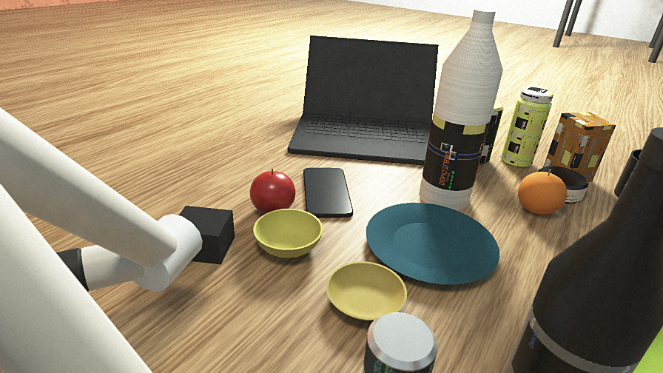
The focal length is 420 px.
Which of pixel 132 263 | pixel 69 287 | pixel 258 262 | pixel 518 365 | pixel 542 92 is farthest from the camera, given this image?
pixel 542 92

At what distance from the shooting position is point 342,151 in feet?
2.836

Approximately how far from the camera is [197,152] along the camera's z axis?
0.855 meters

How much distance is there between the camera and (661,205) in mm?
246

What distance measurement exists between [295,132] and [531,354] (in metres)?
0.699

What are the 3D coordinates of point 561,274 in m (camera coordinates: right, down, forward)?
(0.160, 0.061, 0.293)

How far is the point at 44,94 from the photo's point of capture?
1.093m

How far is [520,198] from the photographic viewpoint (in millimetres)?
714

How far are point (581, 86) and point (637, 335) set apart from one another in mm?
1384

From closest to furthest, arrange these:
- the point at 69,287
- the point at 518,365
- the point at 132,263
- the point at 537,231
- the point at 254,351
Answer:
the point at 69,287 < the point at 518,365 < the point at 132,263 < the point at 254,351 < the point at 537,231

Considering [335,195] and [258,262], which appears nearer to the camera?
[258,262]

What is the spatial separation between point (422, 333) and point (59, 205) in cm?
26.3

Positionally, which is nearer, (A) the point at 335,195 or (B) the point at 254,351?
(B) the point at 254,351

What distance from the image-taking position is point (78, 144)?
0.856 m

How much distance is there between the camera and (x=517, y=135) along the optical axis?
32.86 inches

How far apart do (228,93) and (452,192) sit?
0.731 m

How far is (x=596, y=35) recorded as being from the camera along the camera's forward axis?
7.479 ft

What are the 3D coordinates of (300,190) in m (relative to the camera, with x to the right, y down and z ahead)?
(-0.054, 0.007, 0.747)

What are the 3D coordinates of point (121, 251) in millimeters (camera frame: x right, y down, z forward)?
(-172, 53, 346)

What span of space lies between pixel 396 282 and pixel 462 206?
0.245m

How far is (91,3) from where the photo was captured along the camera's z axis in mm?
2360

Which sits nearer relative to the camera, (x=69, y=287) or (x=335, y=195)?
(x=69, y=287)

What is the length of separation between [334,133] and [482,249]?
1.453 ft
